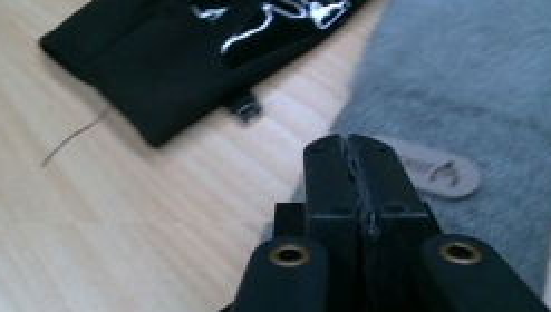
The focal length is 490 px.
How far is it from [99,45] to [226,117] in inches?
2.61

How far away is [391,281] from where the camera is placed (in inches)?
2.94

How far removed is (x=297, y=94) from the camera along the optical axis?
0.21 metres

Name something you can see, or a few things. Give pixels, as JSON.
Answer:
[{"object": "small oval label", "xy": [438, 172]}]

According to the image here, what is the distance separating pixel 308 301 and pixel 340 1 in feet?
0.61

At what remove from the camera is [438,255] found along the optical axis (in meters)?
0.07

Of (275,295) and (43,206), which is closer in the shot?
(275,295)

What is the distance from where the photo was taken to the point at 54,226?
0.620ft

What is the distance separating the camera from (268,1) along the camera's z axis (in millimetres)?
222

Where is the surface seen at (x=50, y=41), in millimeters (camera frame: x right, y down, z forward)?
(-101, -52, 223)

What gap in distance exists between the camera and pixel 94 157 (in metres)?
0.20

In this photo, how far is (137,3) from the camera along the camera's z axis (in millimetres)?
227

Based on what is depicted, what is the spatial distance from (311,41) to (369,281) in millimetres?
158

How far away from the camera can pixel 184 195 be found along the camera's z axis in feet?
0.62

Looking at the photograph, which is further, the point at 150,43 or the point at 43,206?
the point at 150,43

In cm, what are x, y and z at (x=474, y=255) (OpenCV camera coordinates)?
(2.8, 1.4, 6.8)

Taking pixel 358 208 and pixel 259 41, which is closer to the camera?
pixel 358 208

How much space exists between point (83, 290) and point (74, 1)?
0.16 metres
